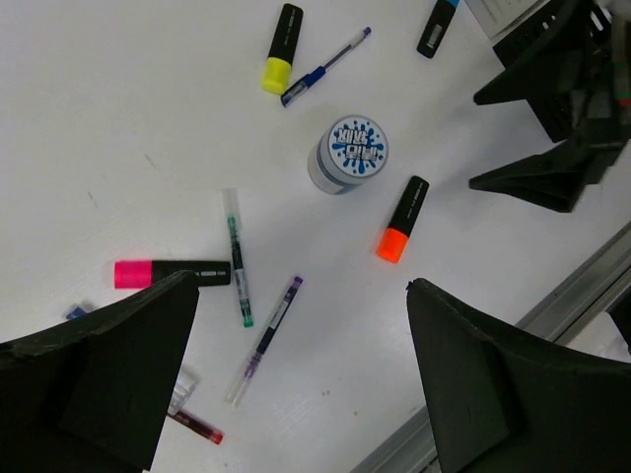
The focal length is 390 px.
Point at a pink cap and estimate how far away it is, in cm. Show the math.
Position in the image: (132, 275)
Endpoints: (114, 275), (150, 274)
Span in pixels = sqrt((150 - 114)^2 + (275 - 274)^2) = 36 px
Real span: about 3.1 cm
Depth = focal length * real span / span in pixels = 390 * 3.1 / 36 = 33.6 cm
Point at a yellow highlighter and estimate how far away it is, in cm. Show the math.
Position in the image: (274, 83)
Endpoints: (271, 46), (294, 51)
Span in pixels = sqrt((294 - 271)^2 + (51 - 46)^2) = 24 px
Real span: about 2.5 cm
Depth = focal length * real span / span in pixels = 390 * 2.5 / 24 = 40.6 cm
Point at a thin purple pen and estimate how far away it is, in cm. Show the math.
Position in the image: (242, 383)
Endpoints: (231, 403), (297, 276)
Span in pixels = sqrt((297 - 231)^2 + (403 - 276)^2) = 143 px
Real span: about 14.1 cm
Depth = focal length * real span / span in pixels = 390 * 14.1 / 143 = 38.5 cm
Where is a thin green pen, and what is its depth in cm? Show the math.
Position in the image: (231, 206)
Endpoints: (228, 188), (248, 326)
Span in pixels = sqrt((248 - 228)^2 + (326 - 188)^2) = 139 px
Real span: about 14.2 cm
Depth = focal length * real span / span in pixels = 390 * 14.2 / 139 = 39.8 cm
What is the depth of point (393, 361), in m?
0.428
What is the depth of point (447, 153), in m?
0.474
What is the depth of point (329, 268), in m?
0.420
